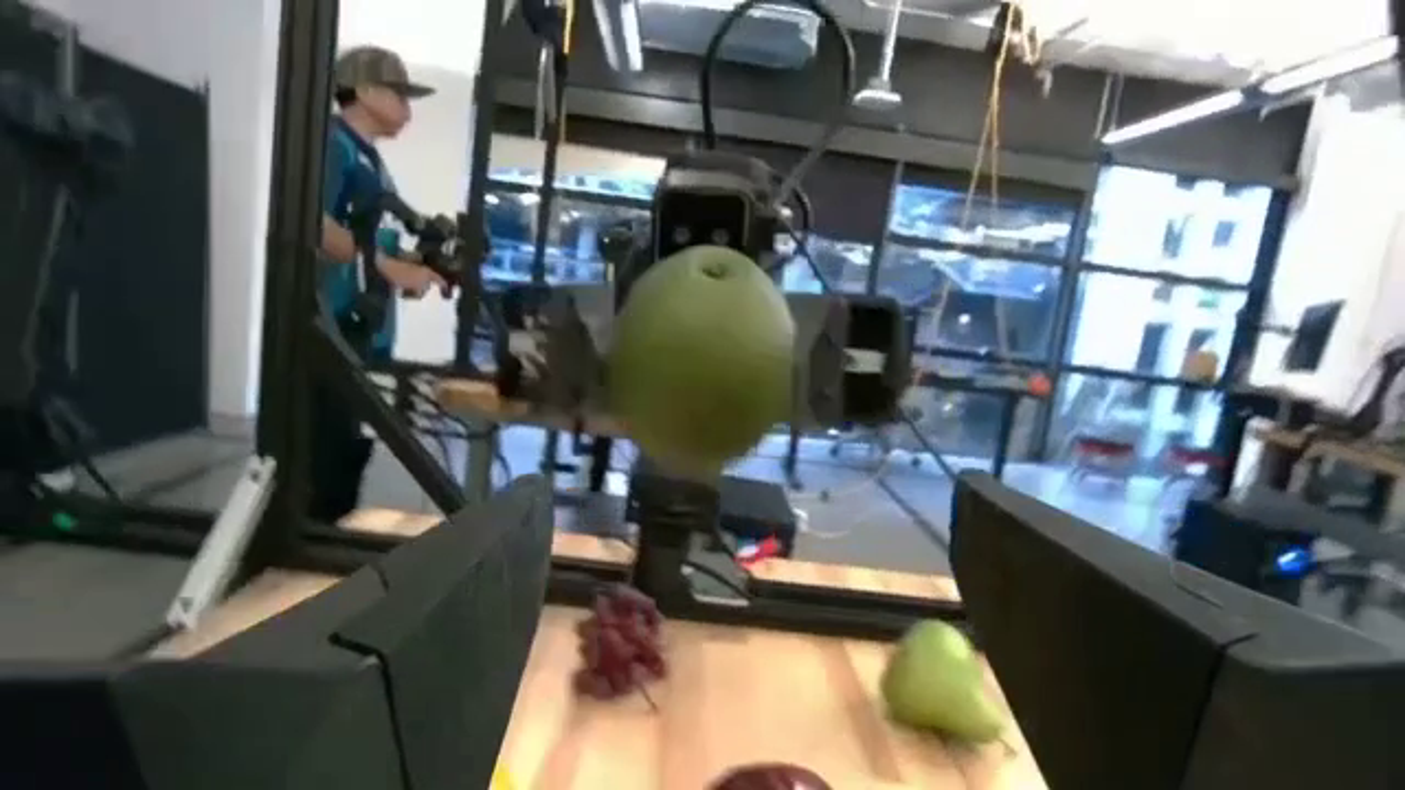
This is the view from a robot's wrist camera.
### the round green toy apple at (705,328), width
around 2.6 in

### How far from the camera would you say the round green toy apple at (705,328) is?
around 8.7 in

